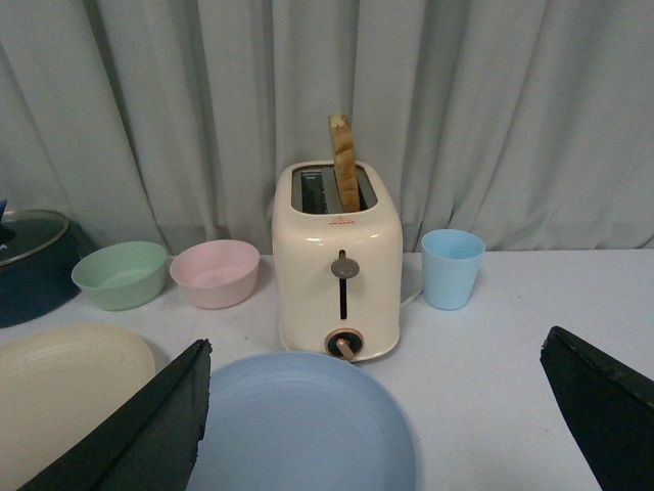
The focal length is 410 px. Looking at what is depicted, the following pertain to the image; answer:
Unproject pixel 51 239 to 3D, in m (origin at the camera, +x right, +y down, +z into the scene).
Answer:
(-0.349, -0.013, 0.510)

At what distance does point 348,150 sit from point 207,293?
246 mm

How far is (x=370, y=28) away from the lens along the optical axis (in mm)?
427

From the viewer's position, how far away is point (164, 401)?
8.0cm

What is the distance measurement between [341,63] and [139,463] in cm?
47.1

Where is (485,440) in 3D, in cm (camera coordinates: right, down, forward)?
(14.1, 16.9, 35.9)

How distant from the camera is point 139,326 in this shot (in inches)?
19.69

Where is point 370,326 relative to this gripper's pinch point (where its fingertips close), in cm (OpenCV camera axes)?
(3.4, 5.3, 30.1)

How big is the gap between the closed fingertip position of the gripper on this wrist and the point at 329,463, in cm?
28.1

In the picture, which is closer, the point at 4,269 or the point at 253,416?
the point at 253,416

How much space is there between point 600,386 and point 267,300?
1.582ft

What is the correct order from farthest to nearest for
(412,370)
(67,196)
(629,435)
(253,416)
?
(67,196) > (412,370) > (253,416) > (629,435)

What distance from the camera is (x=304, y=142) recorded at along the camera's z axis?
51.6 centimetres

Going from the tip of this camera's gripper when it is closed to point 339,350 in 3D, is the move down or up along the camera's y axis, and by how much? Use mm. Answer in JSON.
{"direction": "down", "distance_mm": 76}

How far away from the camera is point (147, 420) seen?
7.5cm

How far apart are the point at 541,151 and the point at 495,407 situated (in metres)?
0.337

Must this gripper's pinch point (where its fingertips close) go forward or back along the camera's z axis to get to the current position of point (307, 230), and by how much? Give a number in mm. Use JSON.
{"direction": "forward", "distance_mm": 269}

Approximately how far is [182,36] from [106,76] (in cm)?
11.1

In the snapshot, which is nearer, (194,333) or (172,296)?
(194,333)

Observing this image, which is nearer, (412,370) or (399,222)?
(399,222)

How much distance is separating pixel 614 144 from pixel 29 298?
0.769m

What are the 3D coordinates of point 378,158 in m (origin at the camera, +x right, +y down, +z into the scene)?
(0.064, -0.116, 0.512)

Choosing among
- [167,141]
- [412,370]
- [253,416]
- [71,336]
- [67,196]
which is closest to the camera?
[253,416]

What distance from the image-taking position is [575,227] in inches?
23.81

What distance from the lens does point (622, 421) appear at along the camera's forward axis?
0.240ft

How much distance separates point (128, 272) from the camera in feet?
1.929

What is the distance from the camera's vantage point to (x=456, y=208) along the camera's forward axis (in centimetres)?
57.9
